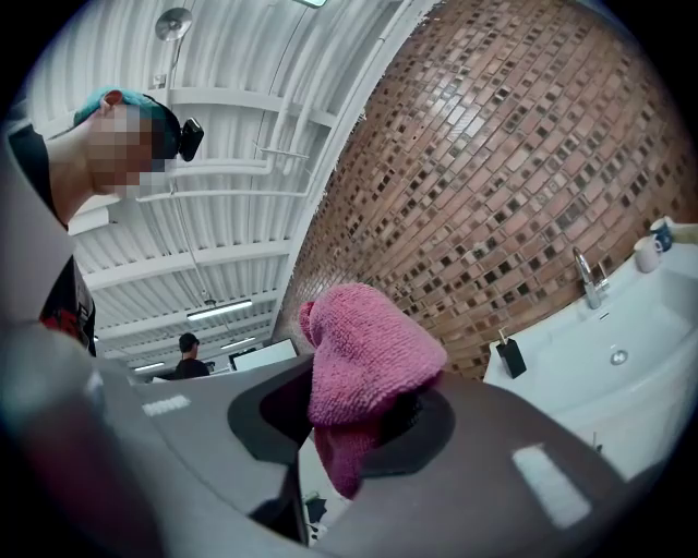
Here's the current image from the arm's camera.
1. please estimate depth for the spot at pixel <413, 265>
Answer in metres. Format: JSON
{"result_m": 0.95}
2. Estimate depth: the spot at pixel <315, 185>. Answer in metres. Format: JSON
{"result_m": 1.54}
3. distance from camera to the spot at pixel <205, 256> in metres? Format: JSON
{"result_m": 1.82}
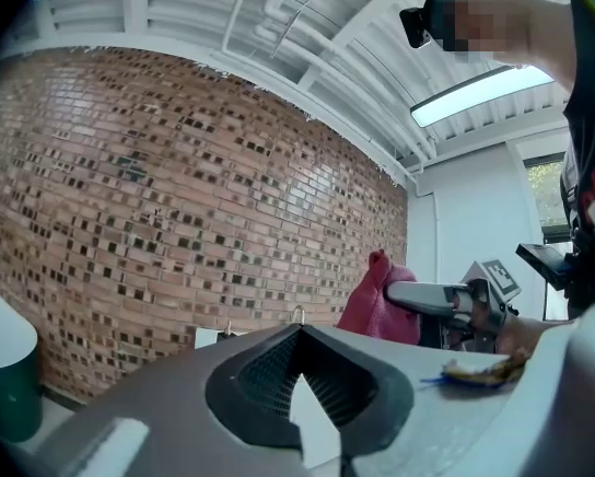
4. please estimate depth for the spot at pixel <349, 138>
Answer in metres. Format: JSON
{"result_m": 1.45}
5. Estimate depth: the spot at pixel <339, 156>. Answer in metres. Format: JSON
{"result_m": 1.36}
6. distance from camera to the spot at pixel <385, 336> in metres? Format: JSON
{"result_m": 0.14}
